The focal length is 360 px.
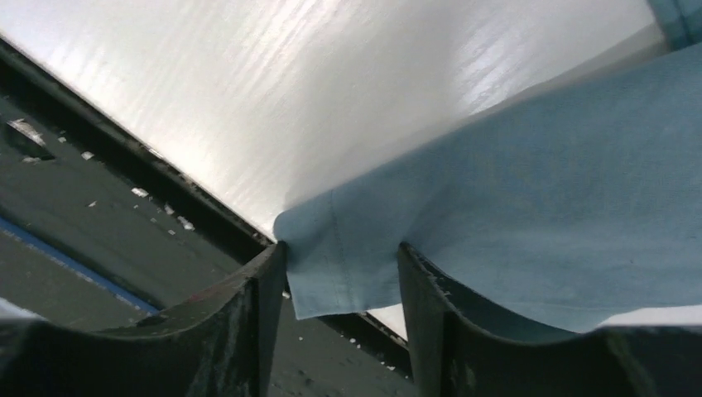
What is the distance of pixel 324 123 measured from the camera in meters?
0.124

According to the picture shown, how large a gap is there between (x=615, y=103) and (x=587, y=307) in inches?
3.54

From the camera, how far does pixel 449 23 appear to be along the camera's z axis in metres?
0.103

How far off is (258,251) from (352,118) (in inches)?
3.05

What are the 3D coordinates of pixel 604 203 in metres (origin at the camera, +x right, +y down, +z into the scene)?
(0.088, 0.001, 0.123)

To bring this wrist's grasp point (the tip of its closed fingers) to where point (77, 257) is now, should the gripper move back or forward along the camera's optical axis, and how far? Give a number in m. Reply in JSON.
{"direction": "forward", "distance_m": 0.021}

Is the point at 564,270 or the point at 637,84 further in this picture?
the point at 564,270

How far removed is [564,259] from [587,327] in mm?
45

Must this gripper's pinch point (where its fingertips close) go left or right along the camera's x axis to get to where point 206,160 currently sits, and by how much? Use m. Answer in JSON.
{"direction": "left", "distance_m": 0.052}

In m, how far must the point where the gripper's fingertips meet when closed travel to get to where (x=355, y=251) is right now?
0.006

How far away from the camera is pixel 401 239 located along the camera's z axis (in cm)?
14.4

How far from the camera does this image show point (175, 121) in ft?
0.425

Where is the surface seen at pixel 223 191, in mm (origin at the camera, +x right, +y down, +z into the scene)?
(-52, -4, 145)

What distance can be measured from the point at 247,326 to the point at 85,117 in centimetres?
10.7

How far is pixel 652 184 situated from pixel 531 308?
69 mm

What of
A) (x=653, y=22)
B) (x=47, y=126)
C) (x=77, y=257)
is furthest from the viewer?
(x=77, y=257)

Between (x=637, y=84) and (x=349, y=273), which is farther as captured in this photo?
(x=349, y=273)

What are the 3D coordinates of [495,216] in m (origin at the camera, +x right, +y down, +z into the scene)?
(0.053, 0.006, 0.131)

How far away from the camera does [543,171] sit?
4.79 inches

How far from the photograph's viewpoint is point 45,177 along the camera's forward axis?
5.81 inches

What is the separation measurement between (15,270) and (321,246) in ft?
0.511

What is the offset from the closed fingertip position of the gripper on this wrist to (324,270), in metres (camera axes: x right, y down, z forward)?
(-0.008, 0.010, 0.009)

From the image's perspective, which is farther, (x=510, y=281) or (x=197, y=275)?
(x=197, y=275)

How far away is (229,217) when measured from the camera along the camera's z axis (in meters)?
0.153

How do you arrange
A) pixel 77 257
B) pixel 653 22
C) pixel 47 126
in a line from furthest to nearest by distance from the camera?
pixel 77 257, pixel 47 126, pixel 653 22

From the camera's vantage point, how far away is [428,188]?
0.131 metres

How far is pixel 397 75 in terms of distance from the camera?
112mm
